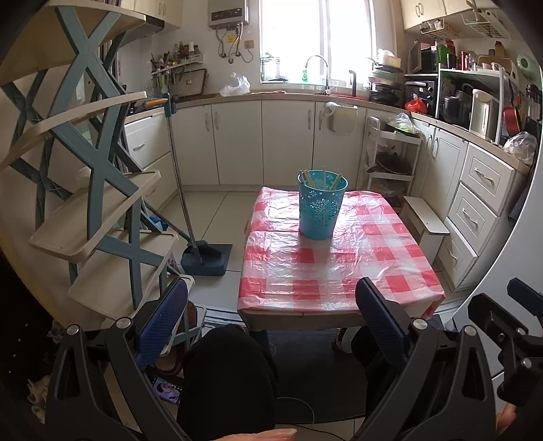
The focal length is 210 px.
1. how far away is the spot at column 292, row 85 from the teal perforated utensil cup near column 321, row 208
approx. 1662 mm
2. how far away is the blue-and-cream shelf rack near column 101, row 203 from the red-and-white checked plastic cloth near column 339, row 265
approx. 496 mm
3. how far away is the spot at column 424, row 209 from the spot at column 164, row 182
approx. 1814 mm
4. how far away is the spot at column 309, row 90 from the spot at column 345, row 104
approx. 651 mm
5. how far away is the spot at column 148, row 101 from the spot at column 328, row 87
approx. 1553 mm
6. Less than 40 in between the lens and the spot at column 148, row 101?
yes
